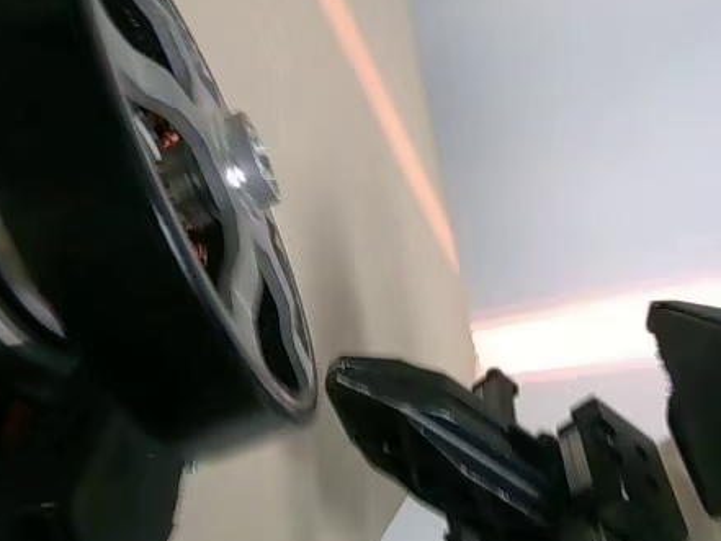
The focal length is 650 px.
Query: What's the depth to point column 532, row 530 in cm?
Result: 17.6
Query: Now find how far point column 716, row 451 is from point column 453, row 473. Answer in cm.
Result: 9.1
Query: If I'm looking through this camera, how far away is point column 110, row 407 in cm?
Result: 6.9
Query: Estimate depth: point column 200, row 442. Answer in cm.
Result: 7.3
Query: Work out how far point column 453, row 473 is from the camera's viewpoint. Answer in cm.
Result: 16.9
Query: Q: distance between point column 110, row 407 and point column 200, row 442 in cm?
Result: 1.1
